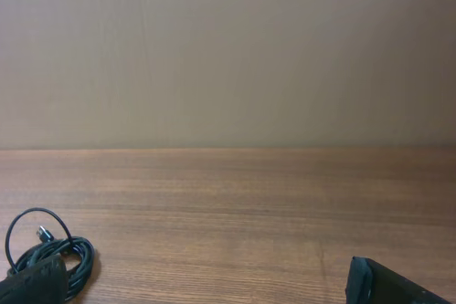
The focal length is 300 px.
teleop check: sideways distance from claw to the small plug at <45, 235>, in centimeters? Digits only. Count right as positive. -> -22.3
10cm forward along the gripper axis — would that still leave it short of the small plug at <45, 235>? (yes/no) -> yes
